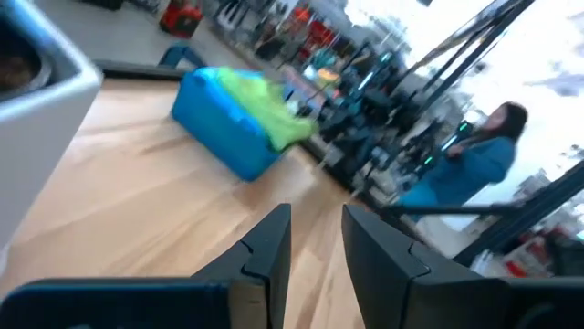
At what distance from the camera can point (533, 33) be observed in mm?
3476

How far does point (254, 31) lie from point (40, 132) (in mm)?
5258

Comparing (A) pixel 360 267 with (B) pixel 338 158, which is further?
(B) pixel 338 158

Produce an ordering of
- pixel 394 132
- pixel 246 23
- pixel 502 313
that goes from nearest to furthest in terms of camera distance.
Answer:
pixel 502 313 < pixel 394 132 < pixel 246 23

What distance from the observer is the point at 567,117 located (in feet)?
11.35

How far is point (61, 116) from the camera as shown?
0.436 ft

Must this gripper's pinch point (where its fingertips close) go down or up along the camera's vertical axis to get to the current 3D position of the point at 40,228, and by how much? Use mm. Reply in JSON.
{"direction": "down", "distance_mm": 26}

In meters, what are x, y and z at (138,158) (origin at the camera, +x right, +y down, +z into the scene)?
(-0.178, -0.010, 0.336)

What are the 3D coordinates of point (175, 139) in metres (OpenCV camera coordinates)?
(-0.167, -0.039, 0.417)

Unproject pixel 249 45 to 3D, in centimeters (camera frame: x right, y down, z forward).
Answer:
(-74.5, -203.9, 494.5)

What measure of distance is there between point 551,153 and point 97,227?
15.353 feet

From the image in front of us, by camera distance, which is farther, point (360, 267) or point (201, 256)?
point (201, 256)

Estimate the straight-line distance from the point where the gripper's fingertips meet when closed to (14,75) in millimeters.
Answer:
146

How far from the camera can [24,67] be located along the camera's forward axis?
5.31 inches

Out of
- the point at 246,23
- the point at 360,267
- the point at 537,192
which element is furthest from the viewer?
the point at 246,23

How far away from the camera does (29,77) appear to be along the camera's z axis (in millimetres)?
132

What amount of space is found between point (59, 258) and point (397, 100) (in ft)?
1.83

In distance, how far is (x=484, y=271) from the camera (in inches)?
26.03

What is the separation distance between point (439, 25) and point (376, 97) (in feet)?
13.83

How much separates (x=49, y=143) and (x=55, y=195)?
0.13 m

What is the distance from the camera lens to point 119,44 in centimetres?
255.2

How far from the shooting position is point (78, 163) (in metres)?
0.28

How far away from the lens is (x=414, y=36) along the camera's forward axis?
13.189 feet

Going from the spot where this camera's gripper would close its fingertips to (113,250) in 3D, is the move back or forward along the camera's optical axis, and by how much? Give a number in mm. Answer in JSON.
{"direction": "forward", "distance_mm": 127}

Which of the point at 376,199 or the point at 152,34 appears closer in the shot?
the point at 376,199

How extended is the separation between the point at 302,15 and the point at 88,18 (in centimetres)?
293.7

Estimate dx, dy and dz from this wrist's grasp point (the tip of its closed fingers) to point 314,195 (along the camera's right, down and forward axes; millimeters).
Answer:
(30, 36, 474)
